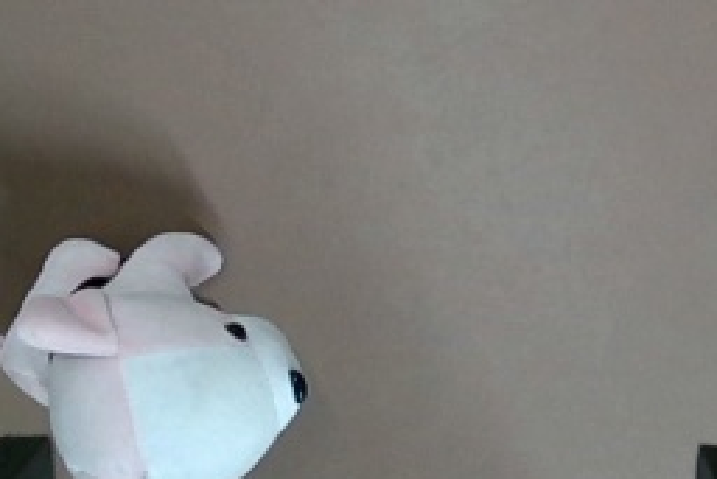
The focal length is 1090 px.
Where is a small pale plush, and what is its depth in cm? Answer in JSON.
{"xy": [166, 390], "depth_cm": 44.7}
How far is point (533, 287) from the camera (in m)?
0.627
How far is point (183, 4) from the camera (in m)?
0.546
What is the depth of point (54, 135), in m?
0.555
